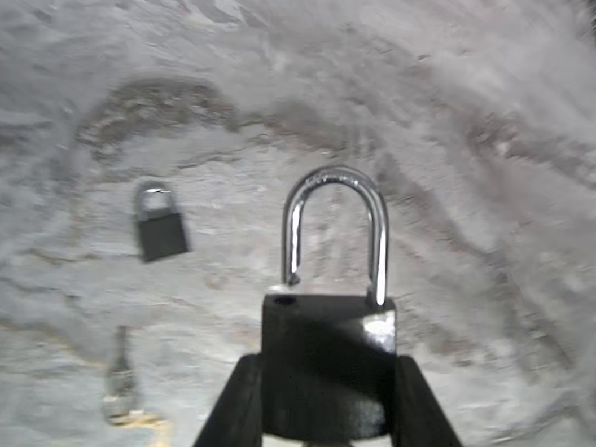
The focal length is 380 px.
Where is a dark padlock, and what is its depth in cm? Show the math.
Pixel: (161, 234)
Endpoints: (148, 181), (166, 256)
Apparent span = √((166 - 148)² + (256 - 181)²) = 77 px
Real span ≈ 5.6 cm
Depth = focal length · real span / apparent span = 380 · 5.6 / 77 = 27.6 cm
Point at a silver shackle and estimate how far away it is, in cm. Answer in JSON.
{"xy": [293, 229], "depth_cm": 9.6}
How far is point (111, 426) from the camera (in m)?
0.238
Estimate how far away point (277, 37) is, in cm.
37.3
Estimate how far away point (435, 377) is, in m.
0.348
